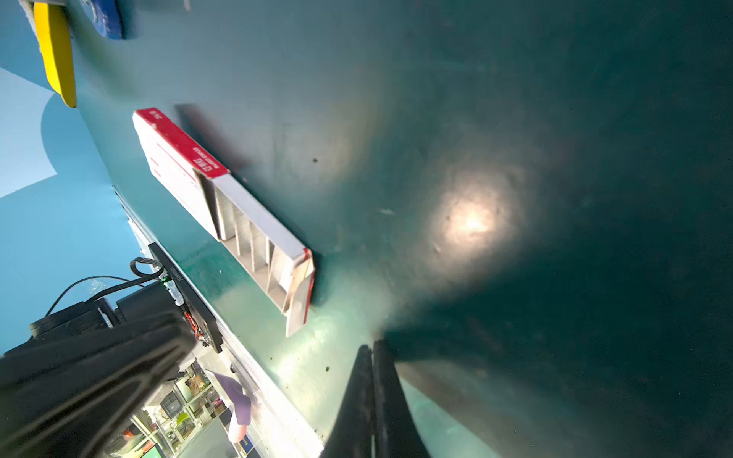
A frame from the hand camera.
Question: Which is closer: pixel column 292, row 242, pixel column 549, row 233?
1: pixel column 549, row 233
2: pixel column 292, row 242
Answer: 1

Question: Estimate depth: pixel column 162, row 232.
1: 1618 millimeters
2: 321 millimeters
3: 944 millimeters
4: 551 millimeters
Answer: 2

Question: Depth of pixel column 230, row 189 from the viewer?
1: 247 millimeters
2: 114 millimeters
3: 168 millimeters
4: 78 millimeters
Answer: 2

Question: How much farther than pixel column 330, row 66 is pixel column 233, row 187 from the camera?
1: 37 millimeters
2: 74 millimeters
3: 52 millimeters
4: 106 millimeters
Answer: 3

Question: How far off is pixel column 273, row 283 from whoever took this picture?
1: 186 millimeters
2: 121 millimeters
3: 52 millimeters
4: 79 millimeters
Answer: 2

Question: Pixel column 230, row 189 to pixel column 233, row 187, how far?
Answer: 2 millimeters

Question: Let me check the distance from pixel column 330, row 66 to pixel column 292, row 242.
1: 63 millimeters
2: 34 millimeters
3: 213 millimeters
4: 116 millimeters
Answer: 1

